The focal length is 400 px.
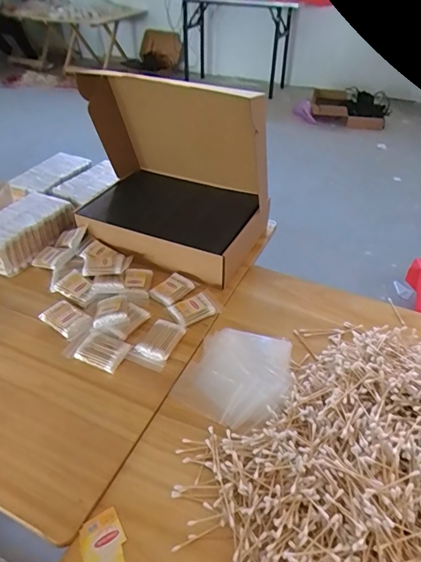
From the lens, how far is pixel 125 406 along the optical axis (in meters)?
0.592

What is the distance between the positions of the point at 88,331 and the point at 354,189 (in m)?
1.866

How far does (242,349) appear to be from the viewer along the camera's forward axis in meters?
0.641

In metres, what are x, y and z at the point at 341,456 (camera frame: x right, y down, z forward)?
(0.159, 0.212, 0.484)

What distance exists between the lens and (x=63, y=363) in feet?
2.084

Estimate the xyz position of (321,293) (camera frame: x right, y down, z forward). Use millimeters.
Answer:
(220, 24, 789)

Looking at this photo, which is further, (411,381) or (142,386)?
(142,386)

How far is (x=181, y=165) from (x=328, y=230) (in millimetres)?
996

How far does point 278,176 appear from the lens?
2.232 metres

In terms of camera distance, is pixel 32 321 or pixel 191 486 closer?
pixel 191 486

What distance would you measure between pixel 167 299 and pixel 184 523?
372 mm

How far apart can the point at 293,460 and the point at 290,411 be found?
2.97 inches

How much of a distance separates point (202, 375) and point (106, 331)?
0.179 metres

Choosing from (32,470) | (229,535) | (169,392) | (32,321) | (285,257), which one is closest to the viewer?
(229,535)

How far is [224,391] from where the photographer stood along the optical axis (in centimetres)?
59.7

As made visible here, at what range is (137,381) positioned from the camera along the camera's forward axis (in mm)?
622

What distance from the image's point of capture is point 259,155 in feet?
2.482

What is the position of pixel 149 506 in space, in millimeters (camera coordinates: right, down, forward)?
(-74, 274, 487)

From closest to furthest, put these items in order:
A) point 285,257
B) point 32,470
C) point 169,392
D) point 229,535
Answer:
point 229,535, point 32,470, point 169,392, point 285,257

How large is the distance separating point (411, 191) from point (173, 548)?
2127 mm

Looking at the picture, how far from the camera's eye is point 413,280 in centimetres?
139.5

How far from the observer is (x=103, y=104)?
0.824 m

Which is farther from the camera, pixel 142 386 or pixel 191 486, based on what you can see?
pixel 142 386
